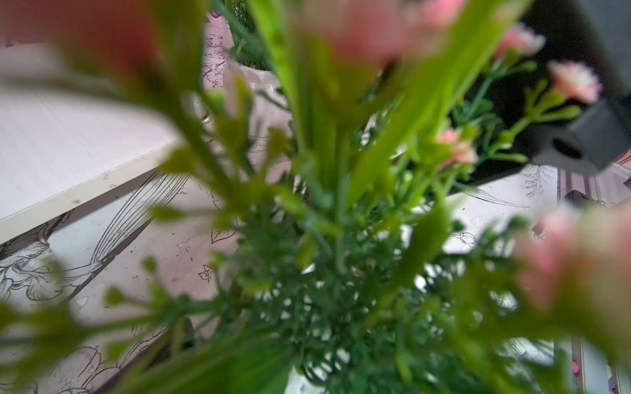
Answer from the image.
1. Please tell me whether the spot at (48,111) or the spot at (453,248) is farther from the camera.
the spot at (453,248)
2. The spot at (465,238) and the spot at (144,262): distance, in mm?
325 mm
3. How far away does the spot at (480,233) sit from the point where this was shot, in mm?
291 mm
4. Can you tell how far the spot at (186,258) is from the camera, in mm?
208 mm
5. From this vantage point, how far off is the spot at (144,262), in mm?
194 mm
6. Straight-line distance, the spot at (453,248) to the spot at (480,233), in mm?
50 mm
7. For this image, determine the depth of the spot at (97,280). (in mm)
185 mm
